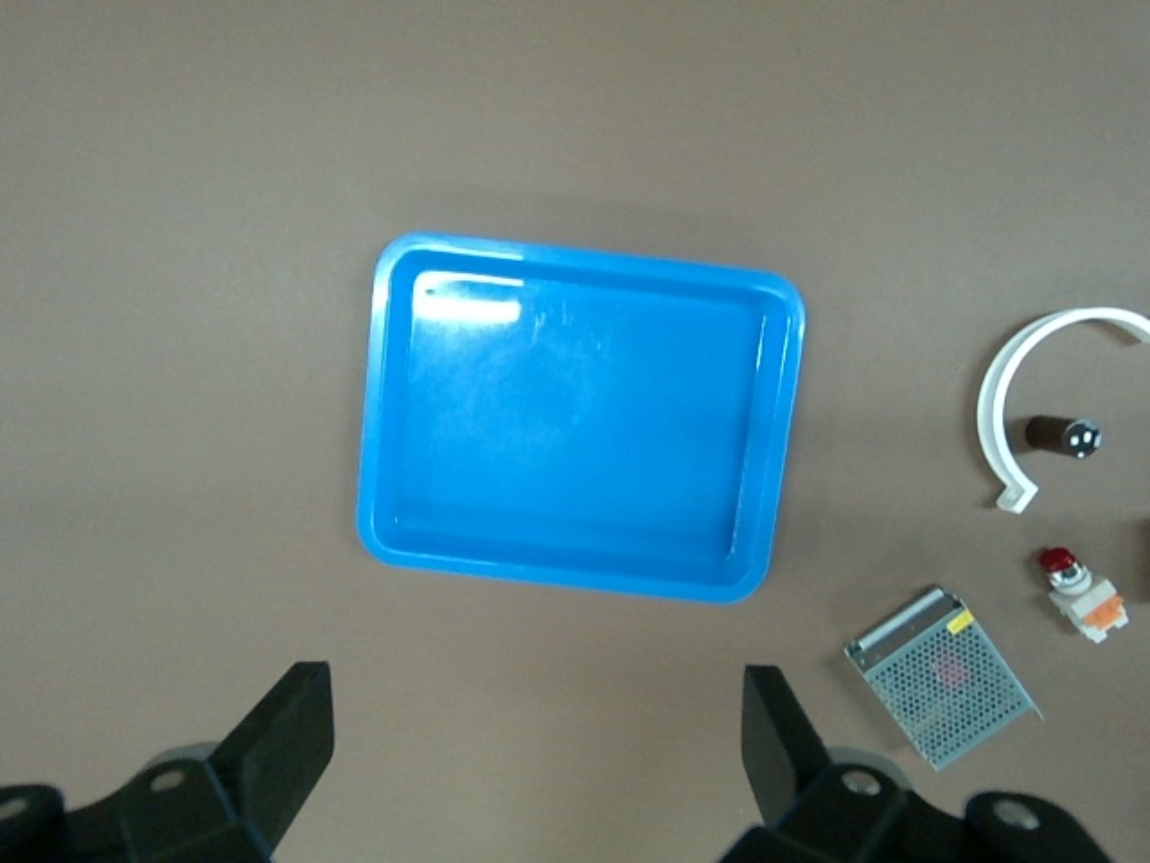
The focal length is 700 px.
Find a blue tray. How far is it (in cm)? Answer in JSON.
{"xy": [577, 412], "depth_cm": 57.1}
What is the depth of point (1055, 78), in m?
0.540
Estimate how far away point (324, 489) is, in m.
0.580
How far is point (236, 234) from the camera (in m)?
0.554
